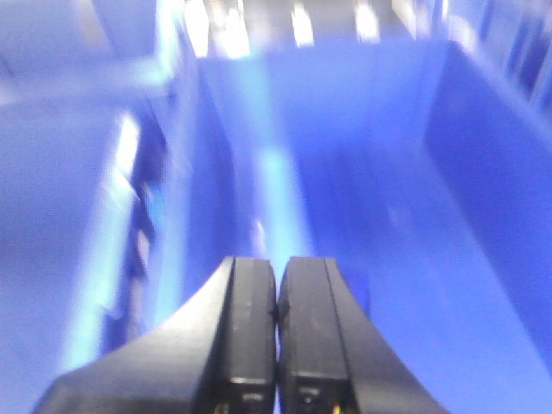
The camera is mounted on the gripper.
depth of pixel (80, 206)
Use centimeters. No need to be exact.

50

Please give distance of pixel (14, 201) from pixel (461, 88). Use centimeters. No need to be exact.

54

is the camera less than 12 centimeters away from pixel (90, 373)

Yes

